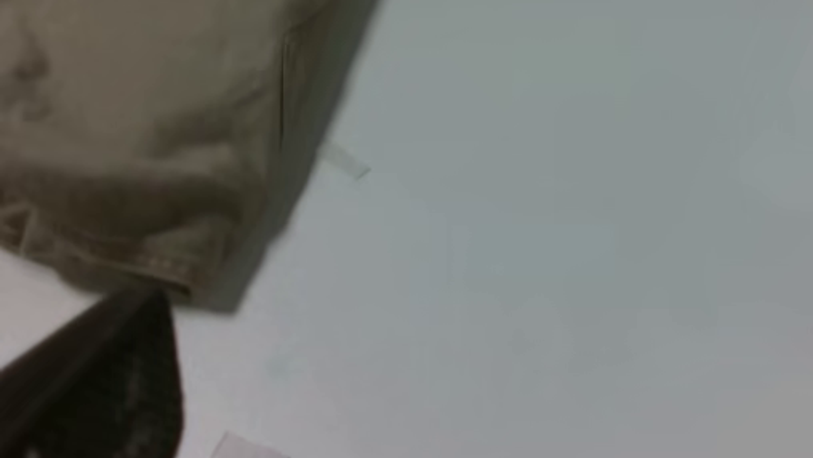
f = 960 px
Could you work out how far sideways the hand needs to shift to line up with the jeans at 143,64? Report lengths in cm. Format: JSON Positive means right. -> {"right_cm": -17.8}
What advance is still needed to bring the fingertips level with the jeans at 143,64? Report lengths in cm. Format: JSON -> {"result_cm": 33.8}
